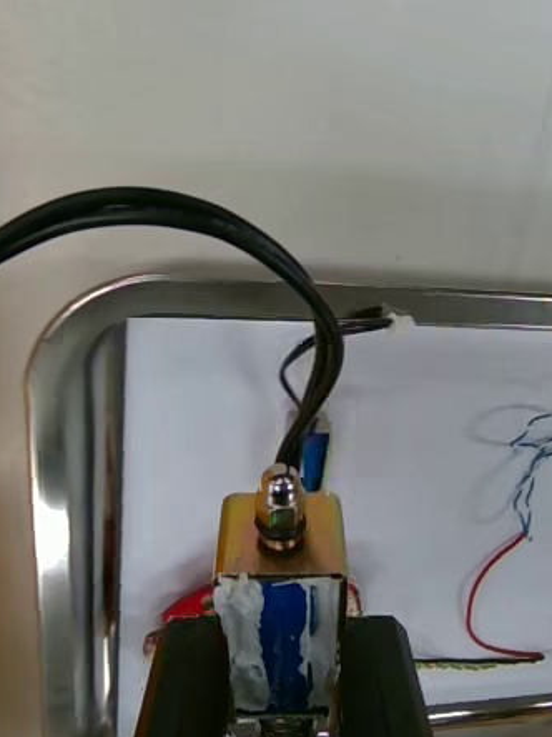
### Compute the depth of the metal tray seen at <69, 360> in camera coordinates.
Depth: 189 mm.

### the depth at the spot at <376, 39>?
191 mm, roughly.

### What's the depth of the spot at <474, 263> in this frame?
Close to 231 mm.

